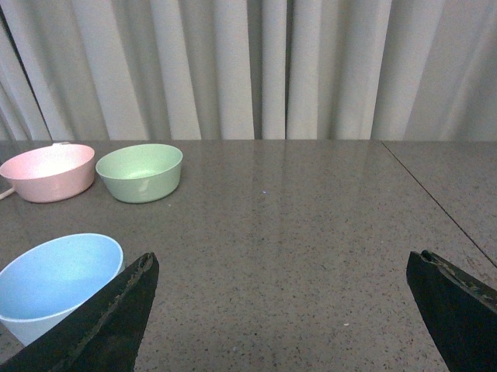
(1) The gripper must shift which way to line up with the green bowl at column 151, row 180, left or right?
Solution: Left.
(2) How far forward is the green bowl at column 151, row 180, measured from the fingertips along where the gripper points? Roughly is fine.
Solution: ~28 centimeters.
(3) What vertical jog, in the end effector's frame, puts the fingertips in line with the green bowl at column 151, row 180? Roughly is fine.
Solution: 12 centimeters down.
